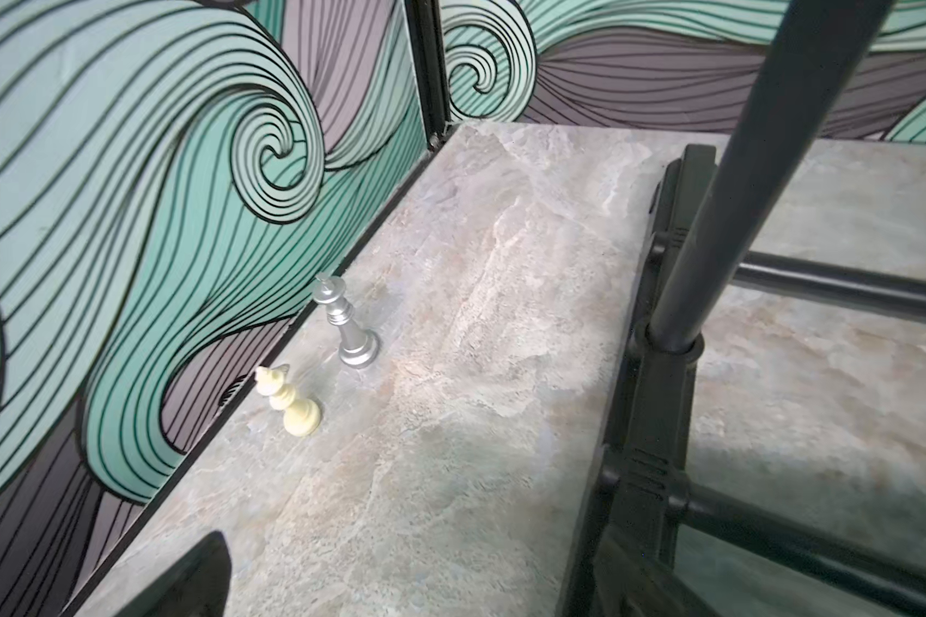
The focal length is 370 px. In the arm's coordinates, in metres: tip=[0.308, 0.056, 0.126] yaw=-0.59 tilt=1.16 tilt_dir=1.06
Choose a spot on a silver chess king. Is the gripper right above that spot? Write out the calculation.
Silver chess king: at (347, 322)
Where the gripper would land: (459, 597)
Error right in the picture ~ -0.062 m
Error up in the picture ~ 0.151 m
Picture right, in the arm's axes = (cos(yaw), sin(yaw)) = (cos(-0.59), sin(-0.59)) = (0.831, -0.556)
Picture up, in the arm's axes = (-sin(yaw), cos(yaw)) = (0.556, 0.831)
Move = error right * picture right + error up * picture up = -0.062 * (0.831, -0.556) + 0.151 * (0.556, 0.831) = (0.032, 0.160) m
Target = tip + move = (0.308, 0.056) + (0.032, 0.160) = (0.340, 0.216) m
Distance to move = sqrt(0.032**2 + 0.160**2) = 0.163 m
Lined up (within 0.02 m)? 0.163 >= 0.02, so no
